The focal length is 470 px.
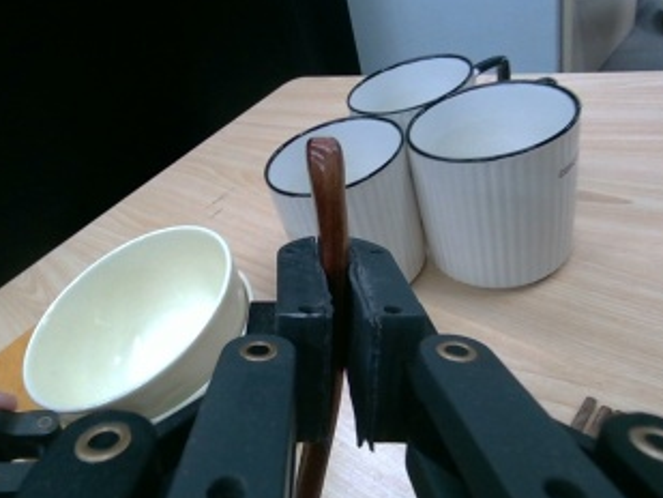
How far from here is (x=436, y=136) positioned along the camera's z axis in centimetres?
29.3

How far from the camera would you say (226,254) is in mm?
238

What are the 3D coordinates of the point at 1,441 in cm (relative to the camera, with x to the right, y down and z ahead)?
(-11.8, 6.9, 15.5)

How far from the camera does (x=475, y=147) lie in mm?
300

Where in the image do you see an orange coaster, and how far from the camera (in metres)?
(9,370), 0.351 metres

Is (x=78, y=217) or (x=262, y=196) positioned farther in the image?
(x=78, y=217)

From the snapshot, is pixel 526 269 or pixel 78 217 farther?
pixel 78 217

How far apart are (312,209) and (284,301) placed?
180mm

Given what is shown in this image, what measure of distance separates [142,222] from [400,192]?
1.089ft

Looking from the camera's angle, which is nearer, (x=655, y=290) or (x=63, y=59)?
(x=655, y=290)

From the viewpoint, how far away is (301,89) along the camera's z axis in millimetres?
661

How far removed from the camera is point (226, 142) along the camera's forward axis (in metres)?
0.59

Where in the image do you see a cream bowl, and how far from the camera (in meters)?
(131, 316), 0.282 meters

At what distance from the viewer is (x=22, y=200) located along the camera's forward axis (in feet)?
3.76

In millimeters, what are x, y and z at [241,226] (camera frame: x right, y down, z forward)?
(-84, -21, 429)

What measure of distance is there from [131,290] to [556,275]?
258 millimetres

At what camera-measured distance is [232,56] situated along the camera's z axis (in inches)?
60.38

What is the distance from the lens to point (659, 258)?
10.91 inches

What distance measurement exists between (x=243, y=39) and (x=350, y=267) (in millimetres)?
1643
